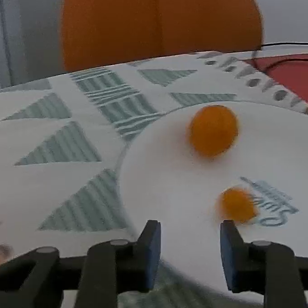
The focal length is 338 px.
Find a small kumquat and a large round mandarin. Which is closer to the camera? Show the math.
Small kumquat: pixel (237, 205), depth ≈ 22.8 cm
Large round mandarin: pixel (212, 130), depth ≈ 26.8 cm
Comparison: 22.8 < 26.8
Closer to the camera: small kumquat
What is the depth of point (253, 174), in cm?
28.1
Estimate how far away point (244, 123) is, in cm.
30.1
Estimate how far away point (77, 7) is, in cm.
56.8
